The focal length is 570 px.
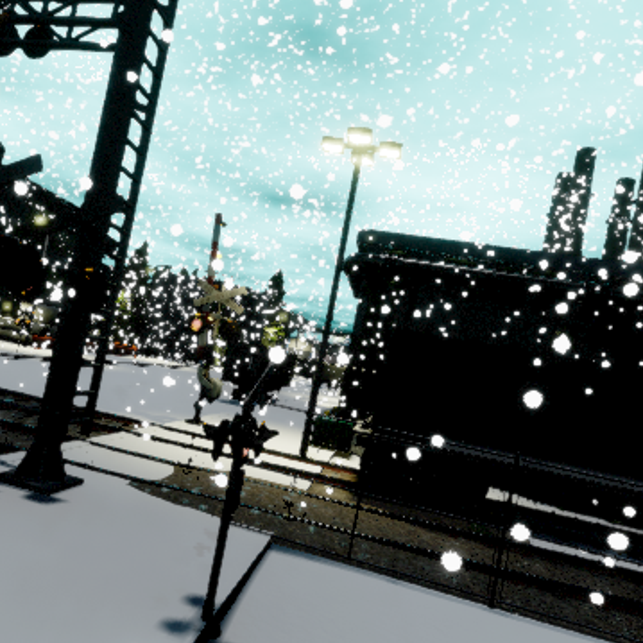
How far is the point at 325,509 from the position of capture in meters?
11.4

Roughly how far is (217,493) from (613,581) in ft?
24.1

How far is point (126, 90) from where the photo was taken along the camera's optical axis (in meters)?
9.09

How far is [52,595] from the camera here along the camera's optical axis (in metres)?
5.42

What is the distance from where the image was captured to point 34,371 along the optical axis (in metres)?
27.9

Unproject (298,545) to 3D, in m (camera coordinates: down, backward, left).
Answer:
(3.55, -9.03, 0.43)

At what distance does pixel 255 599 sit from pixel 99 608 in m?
2.30

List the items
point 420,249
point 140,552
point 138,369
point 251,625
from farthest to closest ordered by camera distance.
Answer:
point 138,369 → point 420,249 → point 140,552 → point 251,625

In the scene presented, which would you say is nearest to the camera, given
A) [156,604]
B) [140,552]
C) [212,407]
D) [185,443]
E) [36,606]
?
[36,606]

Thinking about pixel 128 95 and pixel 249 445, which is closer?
pixel 249 445

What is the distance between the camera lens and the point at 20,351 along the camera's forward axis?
3539cm

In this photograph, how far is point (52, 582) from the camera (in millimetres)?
5695

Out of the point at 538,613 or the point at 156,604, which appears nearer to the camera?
the point at 156,604

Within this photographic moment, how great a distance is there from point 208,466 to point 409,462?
189 inches

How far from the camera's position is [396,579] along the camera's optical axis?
28.5 ft

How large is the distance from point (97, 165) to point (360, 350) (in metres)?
23.5

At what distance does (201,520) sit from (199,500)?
2.92ft

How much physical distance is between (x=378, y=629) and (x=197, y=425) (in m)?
13.3

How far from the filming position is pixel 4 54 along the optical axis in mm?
10809

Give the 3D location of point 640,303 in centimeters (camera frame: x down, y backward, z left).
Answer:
(-79, -2965, -1470)

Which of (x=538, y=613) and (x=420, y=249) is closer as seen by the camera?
(x=538, y=613)

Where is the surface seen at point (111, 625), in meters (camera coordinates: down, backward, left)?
(2.90, -5.17, 2.01)

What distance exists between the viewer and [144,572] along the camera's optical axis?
6.55 metres
